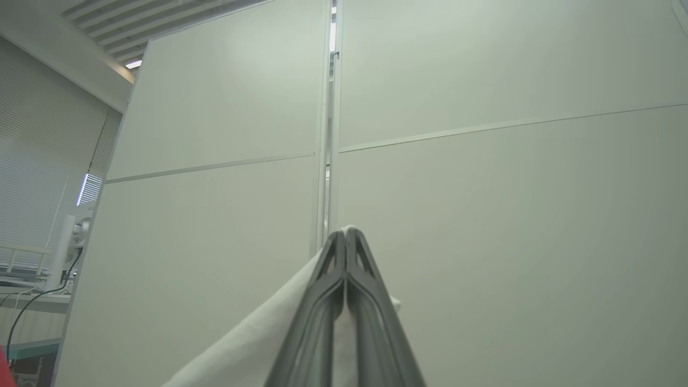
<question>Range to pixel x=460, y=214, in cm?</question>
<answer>Roughly 52.1 centimeters.</answer>
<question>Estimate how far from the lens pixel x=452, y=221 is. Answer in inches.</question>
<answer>Roughly 20.6 inches.</answer>
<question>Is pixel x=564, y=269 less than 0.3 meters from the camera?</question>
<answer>No.</answer>
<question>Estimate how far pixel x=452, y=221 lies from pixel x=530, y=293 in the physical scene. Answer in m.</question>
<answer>Roughly 0.179 meters.</answer>
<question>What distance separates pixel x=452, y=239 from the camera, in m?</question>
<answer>Roughly 0.512 meters.</answer>
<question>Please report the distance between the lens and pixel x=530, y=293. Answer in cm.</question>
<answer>Roughly 45.2 centimeters.</answer>
